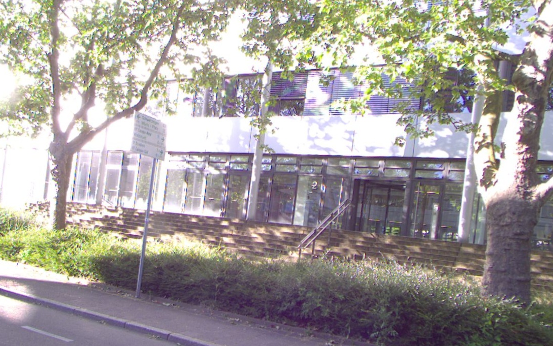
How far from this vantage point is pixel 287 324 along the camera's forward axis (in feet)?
28.0

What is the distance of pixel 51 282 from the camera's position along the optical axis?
33.7 ft

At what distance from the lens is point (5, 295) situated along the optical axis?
8.82 m

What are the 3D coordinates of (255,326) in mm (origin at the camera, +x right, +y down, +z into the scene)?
(-353, 2576, 8515)

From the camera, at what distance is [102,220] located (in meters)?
20.6

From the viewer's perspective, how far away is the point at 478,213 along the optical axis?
19967 millimetres

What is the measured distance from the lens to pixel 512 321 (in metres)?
7.39

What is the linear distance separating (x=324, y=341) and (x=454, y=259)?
8153mm

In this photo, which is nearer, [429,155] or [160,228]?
[160,228]

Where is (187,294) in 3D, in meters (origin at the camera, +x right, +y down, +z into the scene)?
(-1.74, 2.29, 9.54)

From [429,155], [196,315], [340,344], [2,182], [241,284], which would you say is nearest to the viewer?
[340,344]

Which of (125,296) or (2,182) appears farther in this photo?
(2,182)

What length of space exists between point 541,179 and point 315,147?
1491cm

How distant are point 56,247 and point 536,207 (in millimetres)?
9892

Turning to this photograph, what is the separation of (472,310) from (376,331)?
4.60ft

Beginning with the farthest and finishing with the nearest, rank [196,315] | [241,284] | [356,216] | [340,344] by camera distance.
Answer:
[356,216], [241,284], [196,315], [340,344]

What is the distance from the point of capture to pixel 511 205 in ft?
26.3

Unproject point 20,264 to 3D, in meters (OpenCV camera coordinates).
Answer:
(-6.34, 2.14, 11.65)

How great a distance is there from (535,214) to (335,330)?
341 centimetres

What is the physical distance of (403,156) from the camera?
69.6 feet

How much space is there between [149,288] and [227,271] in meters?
1.73

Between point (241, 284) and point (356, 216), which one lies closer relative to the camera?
point (241, 284)

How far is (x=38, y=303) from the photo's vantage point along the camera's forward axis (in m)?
8.40
